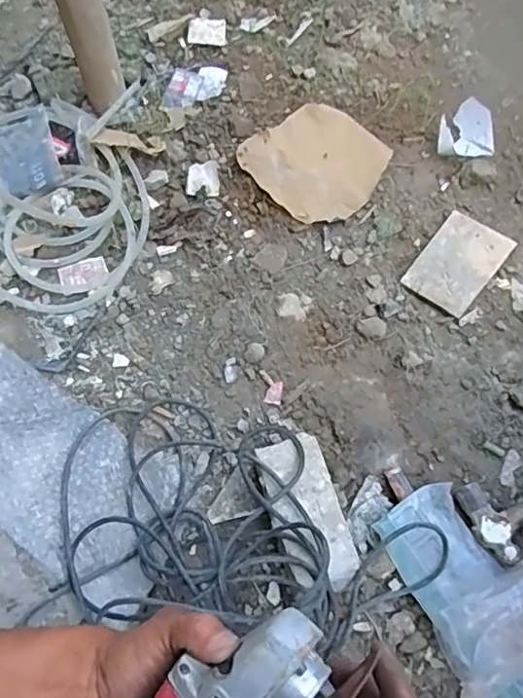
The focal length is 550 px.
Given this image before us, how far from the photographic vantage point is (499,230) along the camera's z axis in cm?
84.1

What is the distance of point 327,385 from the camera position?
739mm

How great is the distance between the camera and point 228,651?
0.307 m

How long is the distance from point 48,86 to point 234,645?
883 mm

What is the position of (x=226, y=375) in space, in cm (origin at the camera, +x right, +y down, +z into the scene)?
(-4.9, 3.5, 73.1)

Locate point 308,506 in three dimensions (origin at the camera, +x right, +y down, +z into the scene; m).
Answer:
(0.051, 0.176, 0.619)

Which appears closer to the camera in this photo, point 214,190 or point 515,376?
point 515,376

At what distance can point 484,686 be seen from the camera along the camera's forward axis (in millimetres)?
583

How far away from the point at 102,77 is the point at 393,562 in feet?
2.593

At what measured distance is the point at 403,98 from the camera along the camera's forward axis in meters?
0.921

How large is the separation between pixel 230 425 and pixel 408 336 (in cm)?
27.6

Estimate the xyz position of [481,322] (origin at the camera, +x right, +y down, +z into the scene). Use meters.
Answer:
(0.301, -0.036, 0.783)

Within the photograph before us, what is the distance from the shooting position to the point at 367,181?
855 millimetres

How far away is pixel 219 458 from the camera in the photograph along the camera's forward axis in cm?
68.0

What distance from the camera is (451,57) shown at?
95.1 centimetres

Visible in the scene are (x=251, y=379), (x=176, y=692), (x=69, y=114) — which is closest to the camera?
(x=176, y=692)

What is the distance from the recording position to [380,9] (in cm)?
99.2

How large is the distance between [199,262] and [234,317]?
0.103m

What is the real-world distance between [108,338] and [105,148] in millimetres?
298

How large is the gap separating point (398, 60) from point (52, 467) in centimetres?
84.2

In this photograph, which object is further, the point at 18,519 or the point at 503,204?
the point at 503,204

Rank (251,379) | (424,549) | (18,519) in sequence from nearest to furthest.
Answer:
(18,519)
(424,549)
(251,379)

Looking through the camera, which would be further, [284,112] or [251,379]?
[284,112]
